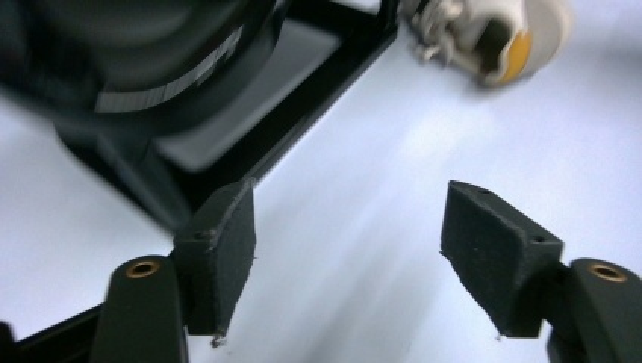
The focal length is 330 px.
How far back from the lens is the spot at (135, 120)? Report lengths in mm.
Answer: 123mm
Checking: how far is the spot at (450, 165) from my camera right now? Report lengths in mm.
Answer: 230mm
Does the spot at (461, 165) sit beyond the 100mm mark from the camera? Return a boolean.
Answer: True
